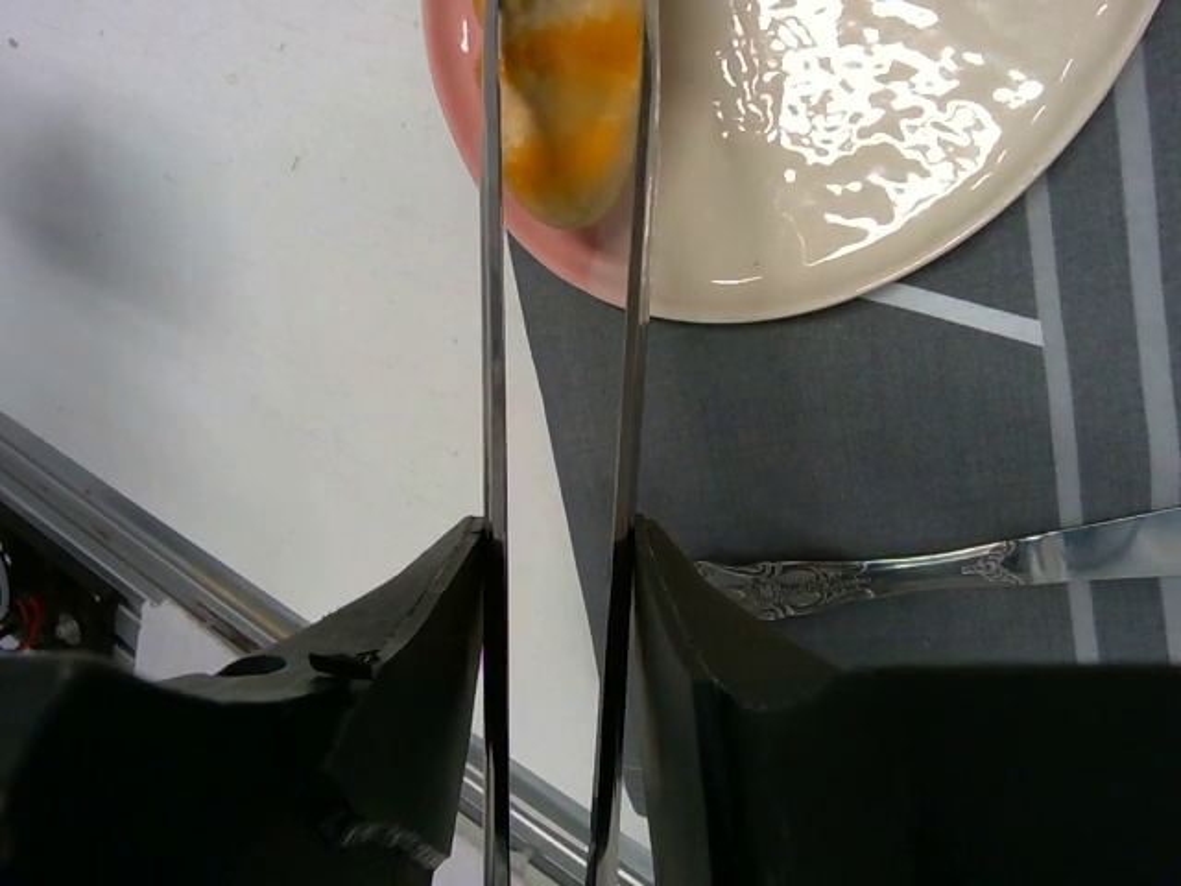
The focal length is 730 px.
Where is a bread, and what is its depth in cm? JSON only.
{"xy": [567, 50], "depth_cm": 17.5}
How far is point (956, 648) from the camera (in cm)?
22.1
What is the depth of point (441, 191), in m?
0.271
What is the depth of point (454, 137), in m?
0.251
